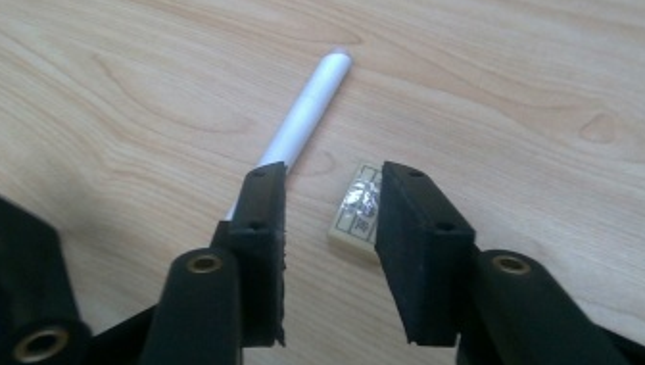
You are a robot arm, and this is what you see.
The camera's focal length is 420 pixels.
### Which sits further from the lens, the worktop near (x=77, y=73) or the point at (x=185, y=264)?
the worktop near (x=77, y=73)

### How far into the scene is the white pen near (x=302, y=123), counting from the camera, in inches?
roughly 6.8 inches

### Would the small pale block near (x=356, y=214) be more than 9 inches from the camera in this shot?
no

### Looking at this photo, what's the depth of the point at (x=154, y=145), in inches?
roughly 7.2 inches

### Which is at less depth: the point at (x=392, y=340) or the point at (x=129, y=202)?
the point at (x=392, y=340)

### How far apart are the worktop near (x=77, y=73) and the white pen near (x=302, y=123) in real space, point to point, in inches?
roughly 4.9 inches

